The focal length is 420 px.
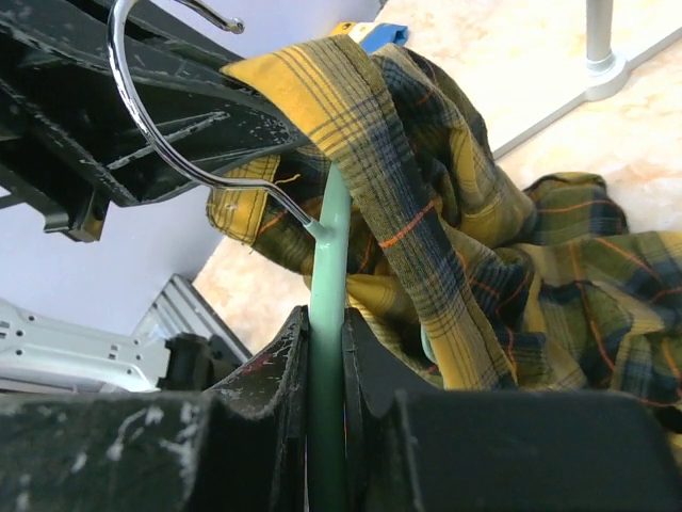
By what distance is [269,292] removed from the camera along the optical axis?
26.77 inches

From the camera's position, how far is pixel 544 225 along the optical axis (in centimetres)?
42.9

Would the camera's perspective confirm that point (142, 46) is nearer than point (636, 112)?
Yes

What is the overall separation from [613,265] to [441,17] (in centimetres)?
55.9

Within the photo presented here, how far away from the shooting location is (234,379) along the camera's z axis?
0.086 metres

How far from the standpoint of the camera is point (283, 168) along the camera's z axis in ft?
0.611

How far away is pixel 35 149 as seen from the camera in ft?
0.455

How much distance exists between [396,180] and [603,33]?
0.462m

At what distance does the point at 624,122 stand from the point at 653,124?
0.028 meters

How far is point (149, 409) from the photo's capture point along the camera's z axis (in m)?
0.033

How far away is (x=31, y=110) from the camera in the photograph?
0.403 ft

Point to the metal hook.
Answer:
[140,117]

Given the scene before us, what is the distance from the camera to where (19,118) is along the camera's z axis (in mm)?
122

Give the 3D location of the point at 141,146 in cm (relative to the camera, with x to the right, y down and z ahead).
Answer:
(-7.4, -4.2, 15.3)

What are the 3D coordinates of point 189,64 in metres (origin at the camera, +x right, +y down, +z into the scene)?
(-0.049, -0.063, 0.133)

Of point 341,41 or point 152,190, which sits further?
point 152,190

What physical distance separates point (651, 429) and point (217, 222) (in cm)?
17.5

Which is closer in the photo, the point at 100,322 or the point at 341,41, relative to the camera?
the point at 341,41
